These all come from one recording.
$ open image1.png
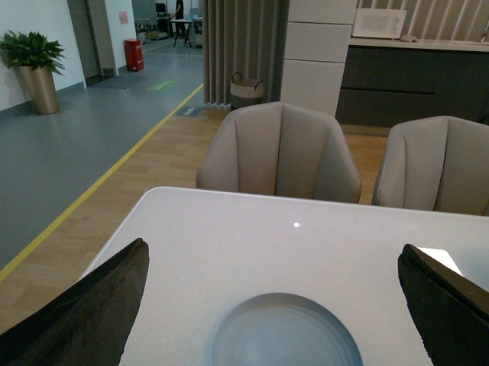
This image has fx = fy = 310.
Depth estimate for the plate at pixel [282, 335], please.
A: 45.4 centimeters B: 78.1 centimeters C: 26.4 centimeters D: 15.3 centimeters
A
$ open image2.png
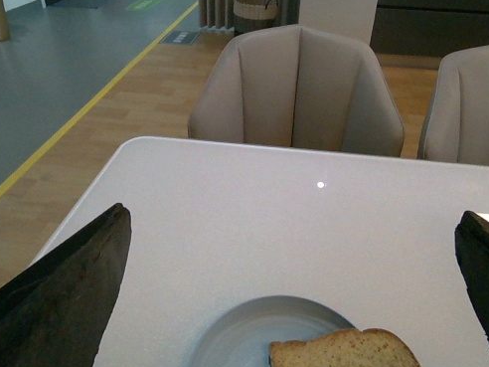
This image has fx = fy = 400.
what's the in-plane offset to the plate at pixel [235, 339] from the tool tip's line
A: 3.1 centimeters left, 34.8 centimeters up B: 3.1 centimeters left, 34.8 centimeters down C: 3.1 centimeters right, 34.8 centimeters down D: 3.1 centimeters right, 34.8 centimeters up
B
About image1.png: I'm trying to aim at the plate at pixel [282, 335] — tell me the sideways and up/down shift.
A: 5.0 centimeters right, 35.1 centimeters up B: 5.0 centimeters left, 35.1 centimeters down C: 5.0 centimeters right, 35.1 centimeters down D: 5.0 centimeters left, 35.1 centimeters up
C
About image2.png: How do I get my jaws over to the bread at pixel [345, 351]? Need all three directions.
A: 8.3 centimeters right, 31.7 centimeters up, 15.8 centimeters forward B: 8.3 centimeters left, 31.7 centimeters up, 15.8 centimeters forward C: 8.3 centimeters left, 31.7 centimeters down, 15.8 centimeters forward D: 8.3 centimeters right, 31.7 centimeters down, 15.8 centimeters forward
D
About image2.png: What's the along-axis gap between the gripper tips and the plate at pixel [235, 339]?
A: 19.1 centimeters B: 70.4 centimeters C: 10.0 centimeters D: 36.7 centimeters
A
